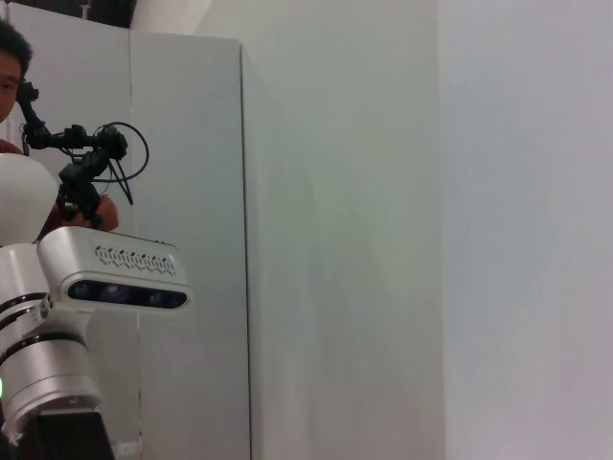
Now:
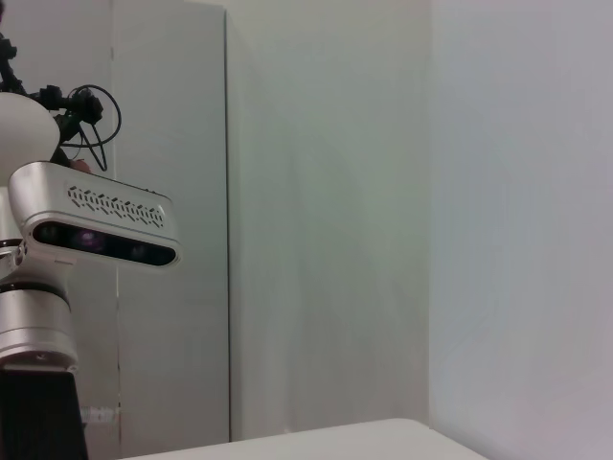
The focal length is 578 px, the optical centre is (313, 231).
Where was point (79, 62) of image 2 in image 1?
[100, 97]
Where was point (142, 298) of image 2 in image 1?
[162, 327]
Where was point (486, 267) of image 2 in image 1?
[498, 313]
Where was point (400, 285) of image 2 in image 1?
[417, 318]
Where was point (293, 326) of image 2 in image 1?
[311, 356]
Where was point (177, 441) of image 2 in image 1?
out of view
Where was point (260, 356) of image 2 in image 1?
[279, 385]
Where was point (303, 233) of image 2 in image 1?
[319, 262]
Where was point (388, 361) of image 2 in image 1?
[406, 396]
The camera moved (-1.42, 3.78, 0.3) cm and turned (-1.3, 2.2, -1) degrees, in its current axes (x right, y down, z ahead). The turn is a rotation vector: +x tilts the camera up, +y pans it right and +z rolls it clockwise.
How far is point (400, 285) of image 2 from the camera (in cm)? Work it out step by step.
In image 1: (417, 318)
Lens distortion: small
Without the rotation = (417, 318) rotated by (1.3, -2.2, 1) degrees = (393, 306)
Shift in y = 306 - 285 = 21 px
Pixels from centre = 306 - 231 = 75 px
Depth = (focal length * move down - pixels from centre * move ahead) / shift = (578 * 3.78 - 75 * 0.3) / 21 = (2184.84 - 22.5) / 21 = 2162.34 / 21 = 103.0 cm
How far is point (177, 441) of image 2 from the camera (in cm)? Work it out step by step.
In image 1: out of view, so can't triangulate
Estimated depth ~ 167.4 cm
